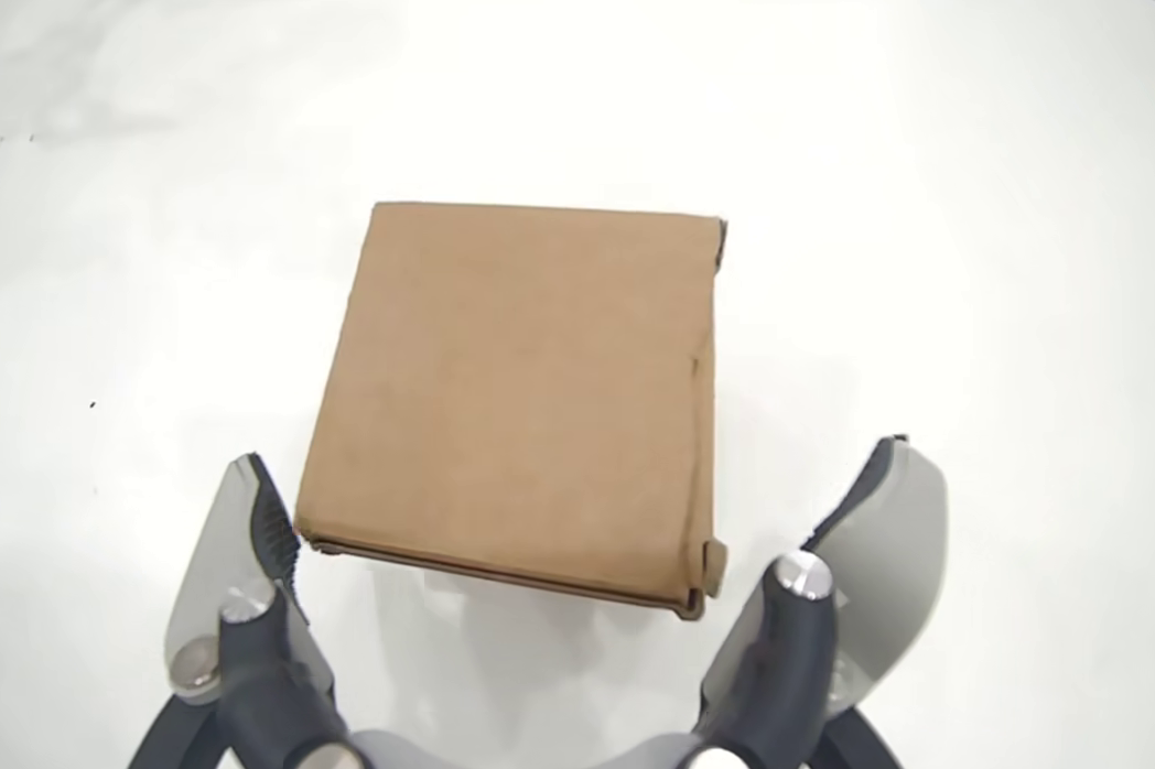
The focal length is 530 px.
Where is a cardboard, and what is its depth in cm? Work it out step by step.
Location: (514, 421)
Endpoints: (336, 351), (713, 420)
Size in the image = √((713 - 336)² + (420 - 351)²) = 383 px
Physical size ≈ 8.3 cm
Depth = focal length · physical size / size in the image = 530 · 8.3 / 383 = 11.5 cm
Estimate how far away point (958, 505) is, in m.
0.17
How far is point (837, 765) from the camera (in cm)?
7.7
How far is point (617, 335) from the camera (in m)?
0.11
